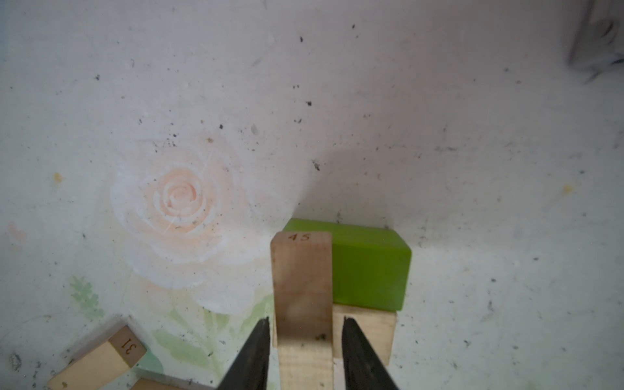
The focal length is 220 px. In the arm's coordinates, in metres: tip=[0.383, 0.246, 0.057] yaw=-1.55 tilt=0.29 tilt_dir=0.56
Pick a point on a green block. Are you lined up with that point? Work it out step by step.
Green block: at (368, 266)
Spot straight below the gripper: (303, 330)
Error right in the image ≈ 0.028 m
Error up in the image ≈ 0.022 m
Image right, in the arm's axes = (cos(yaw), sin(yaw)) = (cos(-1.55), sin(-1.55)) = (0.021, -1.000)
Image up, in the arm's axes = (-sin(yaw), cos(yaw)) = (1.000, 0.021)
Move = error right * image right + error up * image up = 0.028 * (0.021, -1.000) + 0.022 * (1.000, 0.021) = (0.023, -0.028) m
Target = tip + move = (0.383, 0.246) + (0.023, -0.028) = (0.406, 0.218) m
Length of the move = sqrt(0.023^2 + (-0.028)^2) = 0.036 m
Lined up (within 0.02 m)? 0.036 >= 0.02, so no
